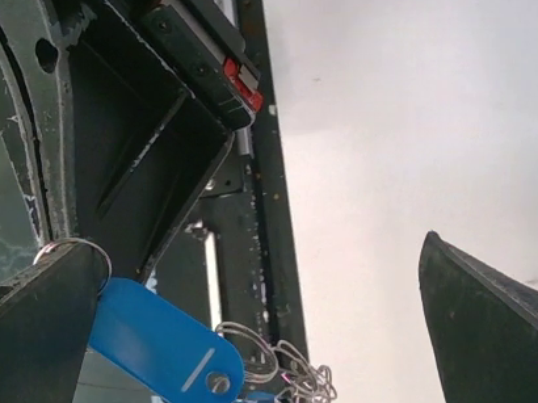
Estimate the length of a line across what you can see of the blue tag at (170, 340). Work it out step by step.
Real size ≈ 2.1 cm
Endpoints: (143, 383), (188, 315)
Size in pixels = √((188 − 143)² + (383 − 315)²) = 82 px
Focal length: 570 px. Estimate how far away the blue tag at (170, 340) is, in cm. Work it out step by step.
Depth = focal length × real size ÷ size in pixels = 570 × 2.1 ÷ 82 = 14.6 cm
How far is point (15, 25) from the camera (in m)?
0.151
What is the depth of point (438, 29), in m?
0.622
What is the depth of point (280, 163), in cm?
62.2
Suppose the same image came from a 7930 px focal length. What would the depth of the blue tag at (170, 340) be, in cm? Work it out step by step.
Depth = focal length × real size ÷ size in pixels = 7930 × 2.1 ÷ 82 = 203.1 cm
